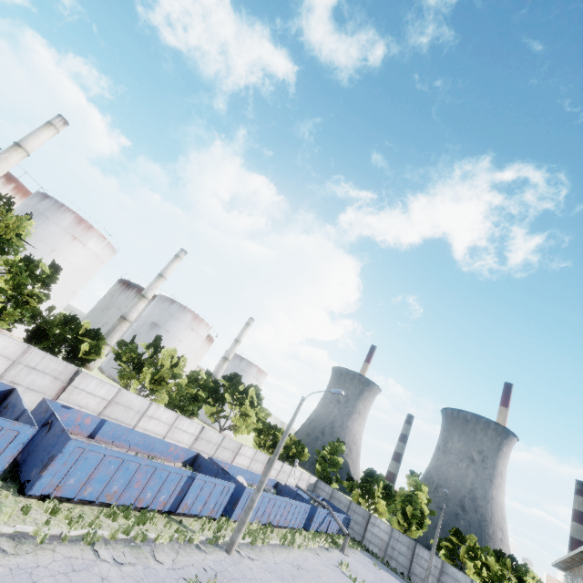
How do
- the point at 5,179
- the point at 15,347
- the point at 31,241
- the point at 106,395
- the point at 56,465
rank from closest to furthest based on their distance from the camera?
the point at 56,465
the point at 15,347
the point at 106,395
the point at 31,241
the point at 5,179

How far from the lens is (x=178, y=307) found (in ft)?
186

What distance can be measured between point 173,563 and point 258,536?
8801mm

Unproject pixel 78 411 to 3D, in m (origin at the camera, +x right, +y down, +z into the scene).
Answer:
(-11.28, 6.35, 15.46)

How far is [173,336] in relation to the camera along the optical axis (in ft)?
181

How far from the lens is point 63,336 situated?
20.1 m

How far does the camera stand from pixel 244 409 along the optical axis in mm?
33750

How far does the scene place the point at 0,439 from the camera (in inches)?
392

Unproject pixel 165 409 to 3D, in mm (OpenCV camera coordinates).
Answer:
(-9711, 9080, 22438)

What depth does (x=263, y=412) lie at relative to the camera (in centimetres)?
3369

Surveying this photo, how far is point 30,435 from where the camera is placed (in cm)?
1054

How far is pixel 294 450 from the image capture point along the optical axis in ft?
140

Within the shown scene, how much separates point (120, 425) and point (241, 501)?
978cm

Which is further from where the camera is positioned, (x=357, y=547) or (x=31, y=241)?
(x=31, y=241)

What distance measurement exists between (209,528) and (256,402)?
16.9 meters

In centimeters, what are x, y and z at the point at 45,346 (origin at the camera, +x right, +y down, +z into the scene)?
(-1555, 348, 1839)

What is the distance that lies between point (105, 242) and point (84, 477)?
40582mm

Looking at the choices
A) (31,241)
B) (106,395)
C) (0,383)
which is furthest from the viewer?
(31,241)

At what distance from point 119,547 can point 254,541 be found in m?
10.1

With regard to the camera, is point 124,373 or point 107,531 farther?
point 124,373

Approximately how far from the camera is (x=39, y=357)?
16.0 meters

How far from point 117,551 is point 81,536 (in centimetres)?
141

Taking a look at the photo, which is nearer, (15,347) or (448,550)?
(15,347)
